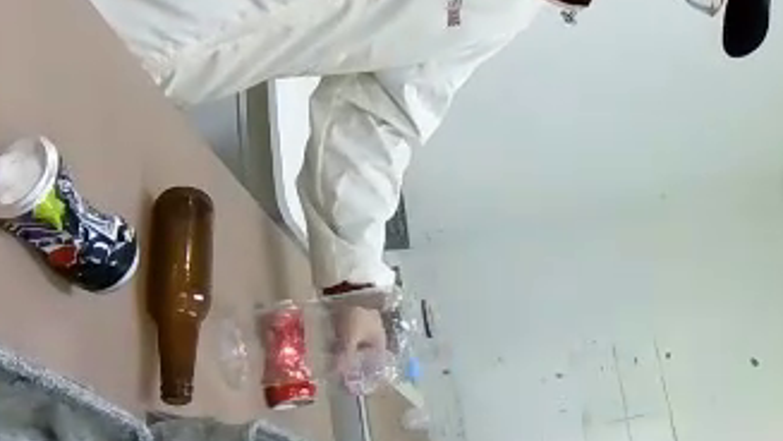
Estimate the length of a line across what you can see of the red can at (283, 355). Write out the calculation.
Physical size ≈ 12.2 cm
Endpoints: (275, 306), (292, 406)
Size in the image = √((292 − 275)² + (406 − 306)²) = 101 px
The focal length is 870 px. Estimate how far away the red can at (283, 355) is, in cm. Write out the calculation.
Distance = focal length × physical size ÷ size in the image = 870 × 12.2 ÷ 101 = 105.1 cm
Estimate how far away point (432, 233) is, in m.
4.000
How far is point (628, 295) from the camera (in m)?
3.817
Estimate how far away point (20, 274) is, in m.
0.484
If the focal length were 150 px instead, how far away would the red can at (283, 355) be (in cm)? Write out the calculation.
Distance = focal length × physical size ÷ size in the image = 150 × 12.2 ÷ 101 = 18.1 cm
